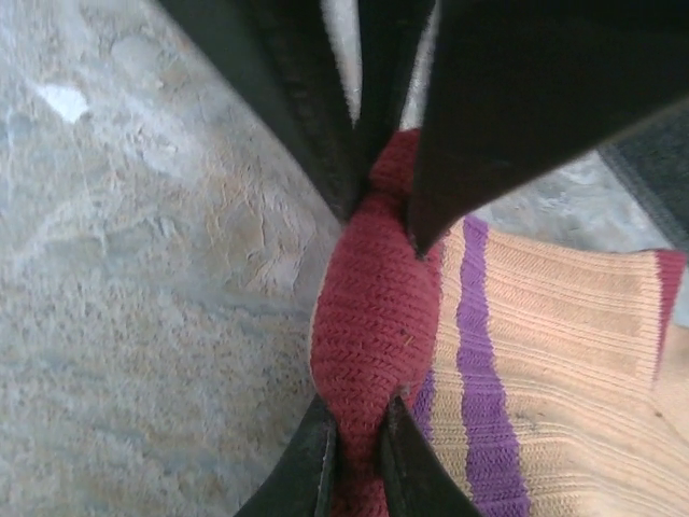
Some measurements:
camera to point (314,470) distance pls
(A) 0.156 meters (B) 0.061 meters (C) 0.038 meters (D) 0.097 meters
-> B
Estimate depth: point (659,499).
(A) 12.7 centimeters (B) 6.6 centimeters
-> A
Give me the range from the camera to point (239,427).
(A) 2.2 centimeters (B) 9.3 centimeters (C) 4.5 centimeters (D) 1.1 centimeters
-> B
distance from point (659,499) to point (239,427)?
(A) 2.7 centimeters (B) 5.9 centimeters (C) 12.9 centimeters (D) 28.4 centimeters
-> C
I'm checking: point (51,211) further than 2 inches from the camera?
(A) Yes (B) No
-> A
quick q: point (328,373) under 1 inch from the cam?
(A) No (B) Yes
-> A
